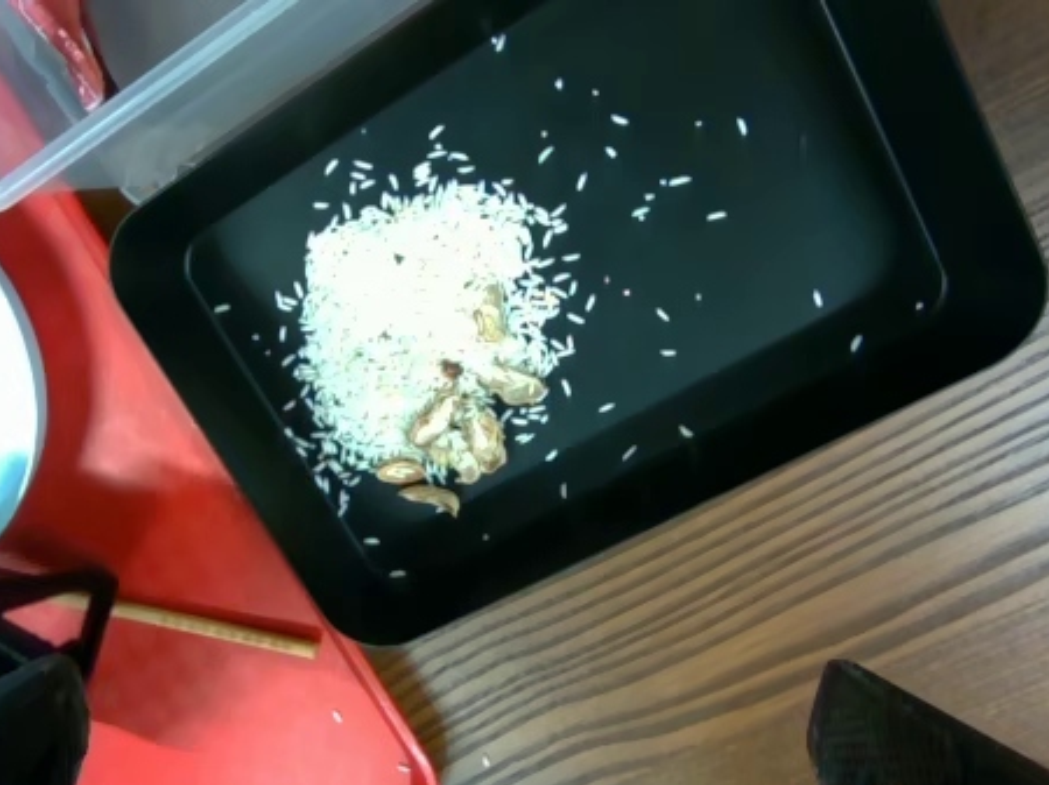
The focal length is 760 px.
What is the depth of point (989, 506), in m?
0.288
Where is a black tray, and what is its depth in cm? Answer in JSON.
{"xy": [861, 187], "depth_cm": 26.5}
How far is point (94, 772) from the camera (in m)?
0.374
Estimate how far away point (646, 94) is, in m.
0.264
